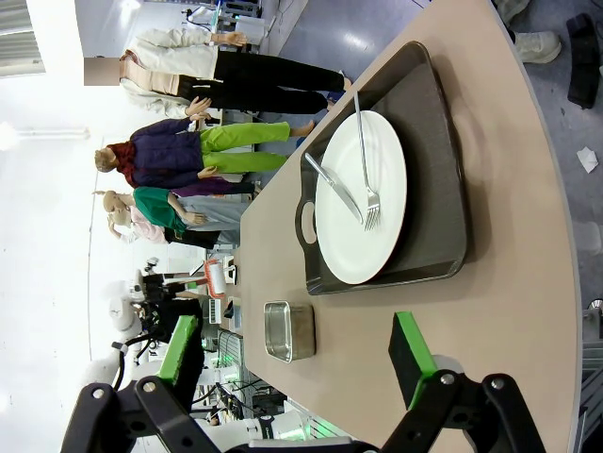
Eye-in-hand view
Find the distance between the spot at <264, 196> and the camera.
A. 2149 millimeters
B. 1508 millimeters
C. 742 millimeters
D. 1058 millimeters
D
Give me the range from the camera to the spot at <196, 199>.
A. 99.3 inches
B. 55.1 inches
A
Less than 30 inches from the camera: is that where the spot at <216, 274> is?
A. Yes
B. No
B
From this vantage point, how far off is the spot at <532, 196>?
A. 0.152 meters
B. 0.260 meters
B
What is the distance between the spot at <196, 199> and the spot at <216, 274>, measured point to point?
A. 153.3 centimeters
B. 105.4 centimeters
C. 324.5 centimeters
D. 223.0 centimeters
A
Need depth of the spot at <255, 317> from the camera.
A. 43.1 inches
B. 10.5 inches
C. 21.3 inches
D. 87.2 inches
A
